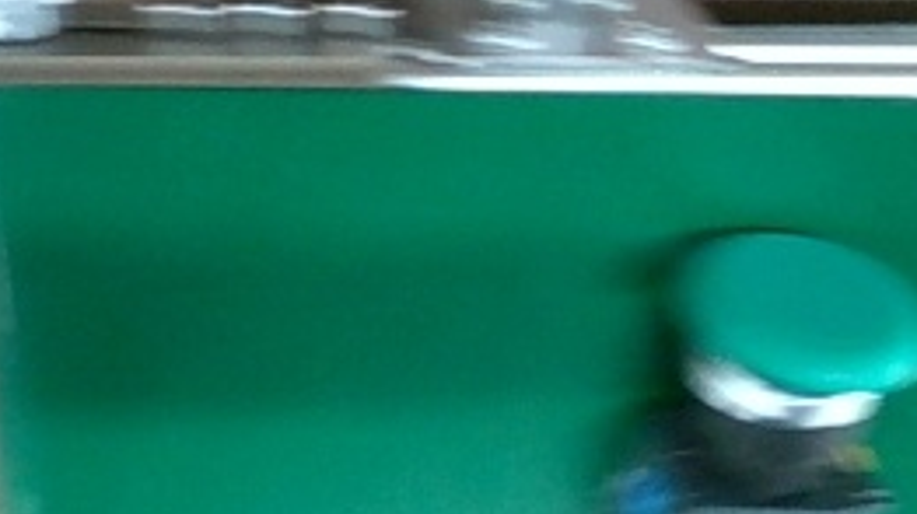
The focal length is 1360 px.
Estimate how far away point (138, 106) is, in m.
0.224
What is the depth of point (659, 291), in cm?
23.9
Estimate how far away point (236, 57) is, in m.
0.221
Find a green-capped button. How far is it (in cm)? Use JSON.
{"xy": [796, 309], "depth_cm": 22.9}
